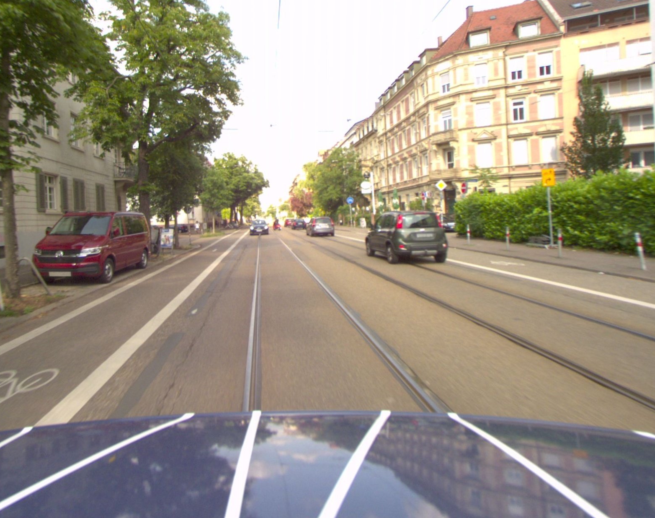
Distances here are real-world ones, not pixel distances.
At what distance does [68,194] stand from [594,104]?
33963 millimetres

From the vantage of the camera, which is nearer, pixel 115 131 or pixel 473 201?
pixel 115 131

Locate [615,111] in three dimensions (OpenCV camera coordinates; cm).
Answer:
(2199, -1175, 3367)

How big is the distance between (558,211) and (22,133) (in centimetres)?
1690

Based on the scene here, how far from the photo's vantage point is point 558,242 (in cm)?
1558

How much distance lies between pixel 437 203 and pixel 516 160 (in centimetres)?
721

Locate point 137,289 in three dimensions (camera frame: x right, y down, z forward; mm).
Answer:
(-4938, 819, 9224)

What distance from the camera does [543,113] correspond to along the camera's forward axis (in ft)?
115

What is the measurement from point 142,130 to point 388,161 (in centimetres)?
4095

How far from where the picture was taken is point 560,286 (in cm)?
940

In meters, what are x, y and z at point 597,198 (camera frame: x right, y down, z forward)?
(8.26, -1.99, 13.71)

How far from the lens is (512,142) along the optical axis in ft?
116

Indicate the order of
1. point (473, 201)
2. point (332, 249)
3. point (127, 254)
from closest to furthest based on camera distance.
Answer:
point (127, 254) < point (332, 249) < point (473, 201)

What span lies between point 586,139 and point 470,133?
833 centimetres

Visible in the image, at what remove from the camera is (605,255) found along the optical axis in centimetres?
1391

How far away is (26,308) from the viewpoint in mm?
6776

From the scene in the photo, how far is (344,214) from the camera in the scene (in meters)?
54.3

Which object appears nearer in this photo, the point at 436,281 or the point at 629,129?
the point at 436,281

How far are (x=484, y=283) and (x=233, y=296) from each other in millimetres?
5617

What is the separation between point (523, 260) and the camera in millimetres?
13805

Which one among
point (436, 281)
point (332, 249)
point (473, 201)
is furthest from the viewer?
point (473, 201)

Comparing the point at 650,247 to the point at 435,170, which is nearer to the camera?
the point at 650,247

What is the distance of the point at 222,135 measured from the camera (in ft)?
59.4
